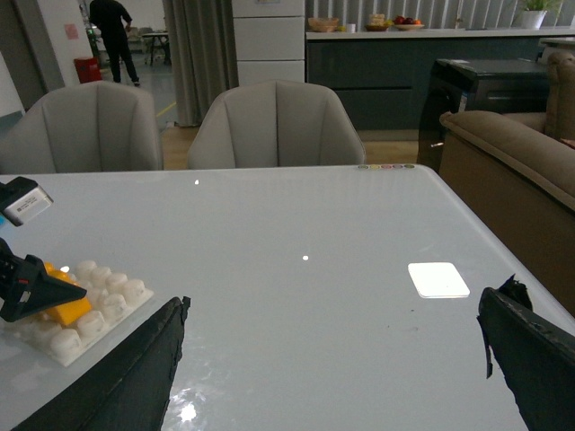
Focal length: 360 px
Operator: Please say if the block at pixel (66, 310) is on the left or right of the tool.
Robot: The answer is left.
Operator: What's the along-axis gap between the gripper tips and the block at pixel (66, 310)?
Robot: Looks like 0.211 m.
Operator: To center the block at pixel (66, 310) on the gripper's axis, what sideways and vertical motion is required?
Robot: Move 0.253 m left and 0.212 m down.
